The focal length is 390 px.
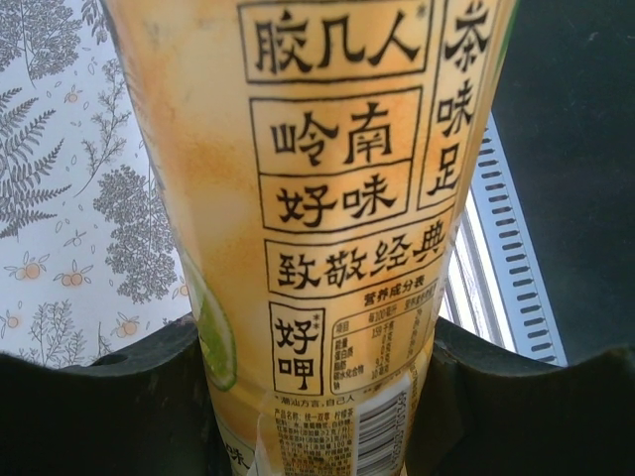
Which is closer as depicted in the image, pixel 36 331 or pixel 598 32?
pixel 36 331

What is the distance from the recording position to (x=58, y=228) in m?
0.326

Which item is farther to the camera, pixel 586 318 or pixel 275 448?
pixel 586 318

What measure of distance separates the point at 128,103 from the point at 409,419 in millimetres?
359

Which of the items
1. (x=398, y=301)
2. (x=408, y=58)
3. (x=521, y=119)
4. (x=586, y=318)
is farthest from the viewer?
(x=521, y=119)

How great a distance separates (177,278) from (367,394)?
0.906 feet

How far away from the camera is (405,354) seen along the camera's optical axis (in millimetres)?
78

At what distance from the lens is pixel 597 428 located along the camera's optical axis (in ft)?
0.139

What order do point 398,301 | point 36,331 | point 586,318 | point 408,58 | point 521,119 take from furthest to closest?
point 521,119
point 586,318
point 36,331
point 398,301
point 408,58

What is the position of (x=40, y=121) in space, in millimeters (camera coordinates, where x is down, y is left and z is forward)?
(-104, 242, 341)

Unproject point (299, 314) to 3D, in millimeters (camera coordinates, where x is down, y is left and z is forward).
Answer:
(13, 2, 64)

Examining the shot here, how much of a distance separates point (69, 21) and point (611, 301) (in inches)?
21.75

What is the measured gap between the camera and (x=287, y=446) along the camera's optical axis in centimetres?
8.2

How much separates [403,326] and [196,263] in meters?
0.039

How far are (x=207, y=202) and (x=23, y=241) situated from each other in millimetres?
349

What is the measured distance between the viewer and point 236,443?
0.091 meters

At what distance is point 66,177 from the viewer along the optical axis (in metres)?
0.333

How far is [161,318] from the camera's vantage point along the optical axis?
31.7 cm

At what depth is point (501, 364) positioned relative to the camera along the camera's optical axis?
2.92 inches

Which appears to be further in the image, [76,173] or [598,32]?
[598,32]

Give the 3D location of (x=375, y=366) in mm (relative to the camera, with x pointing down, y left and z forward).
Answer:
(24, -12, 74)

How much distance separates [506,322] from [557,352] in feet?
0.162

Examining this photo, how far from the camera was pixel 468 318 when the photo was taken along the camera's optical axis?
328 mm
